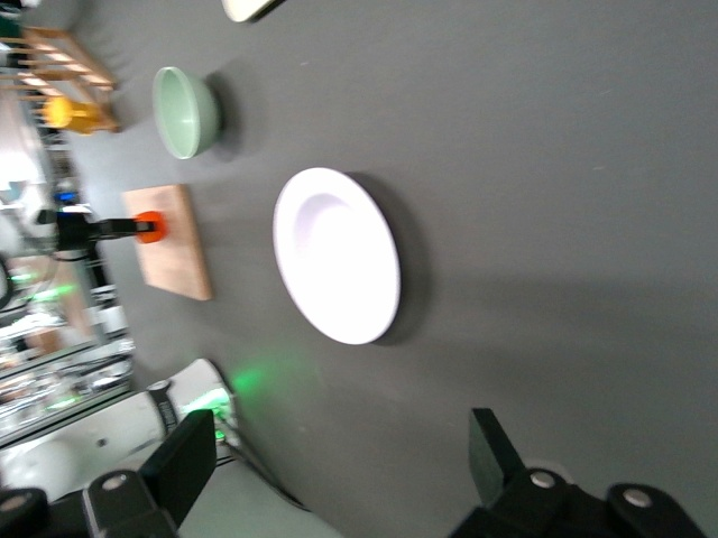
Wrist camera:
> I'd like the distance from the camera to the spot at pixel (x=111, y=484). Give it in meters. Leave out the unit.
0.103
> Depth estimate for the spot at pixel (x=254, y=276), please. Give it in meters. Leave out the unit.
0.738
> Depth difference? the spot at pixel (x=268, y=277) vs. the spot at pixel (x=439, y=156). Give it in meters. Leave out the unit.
0.286
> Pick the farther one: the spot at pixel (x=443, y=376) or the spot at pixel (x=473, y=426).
spot at pixel (x=443, y=376)
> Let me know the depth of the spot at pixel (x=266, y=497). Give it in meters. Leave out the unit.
0.900
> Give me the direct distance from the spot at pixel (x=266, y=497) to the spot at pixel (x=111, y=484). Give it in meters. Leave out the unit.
0.912
